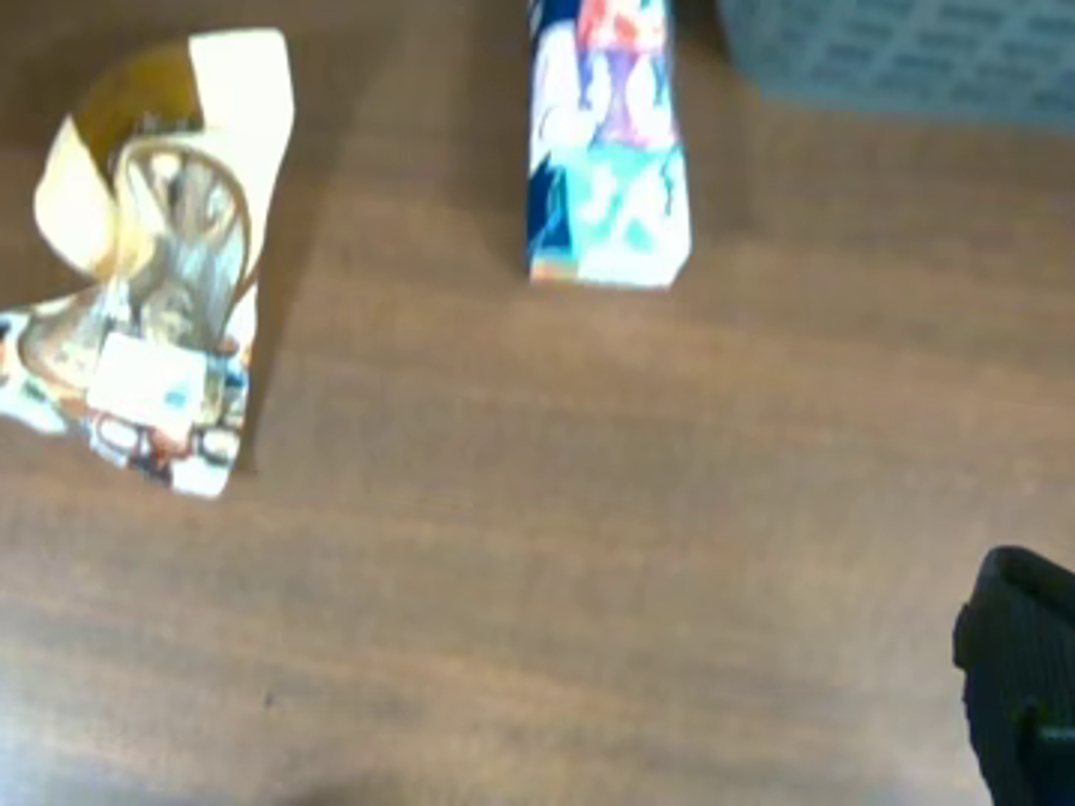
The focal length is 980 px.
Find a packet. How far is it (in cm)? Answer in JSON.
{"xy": [109, 367], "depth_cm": 43.6}
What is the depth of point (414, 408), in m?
0.47
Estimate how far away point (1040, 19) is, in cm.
40.0
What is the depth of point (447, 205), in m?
0.50
